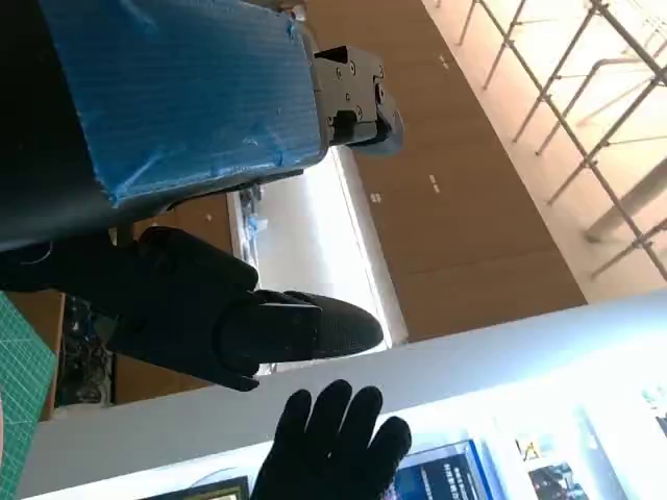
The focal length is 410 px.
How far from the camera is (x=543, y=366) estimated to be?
3.366 feet

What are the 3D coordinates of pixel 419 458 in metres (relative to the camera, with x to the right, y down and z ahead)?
(0.234, 0.552, 1.087)

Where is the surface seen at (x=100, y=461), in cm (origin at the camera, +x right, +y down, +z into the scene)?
(-50.1, 45.3, 87.5)

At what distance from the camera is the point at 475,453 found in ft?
3.617

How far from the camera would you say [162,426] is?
914mm

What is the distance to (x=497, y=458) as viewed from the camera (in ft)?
3.534

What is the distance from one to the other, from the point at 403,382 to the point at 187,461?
1.698 ft

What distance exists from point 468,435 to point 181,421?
0.757 m

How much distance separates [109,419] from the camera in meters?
0.918

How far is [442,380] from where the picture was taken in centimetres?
98.4

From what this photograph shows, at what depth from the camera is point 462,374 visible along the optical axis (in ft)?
3.263

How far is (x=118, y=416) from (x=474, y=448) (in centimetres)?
91.2

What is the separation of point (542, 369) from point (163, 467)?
92.1 centimetres

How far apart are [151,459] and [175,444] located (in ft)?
0.184

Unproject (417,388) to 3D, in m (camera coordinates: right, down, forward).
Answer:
(0.203, 0.323, 0.972)

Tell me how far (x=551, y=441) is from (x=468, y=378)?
1.198 feet

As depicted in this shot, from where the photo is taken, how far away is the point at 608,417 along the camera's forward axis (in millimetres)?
1155

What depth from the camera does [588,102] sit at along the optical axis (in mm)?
2910
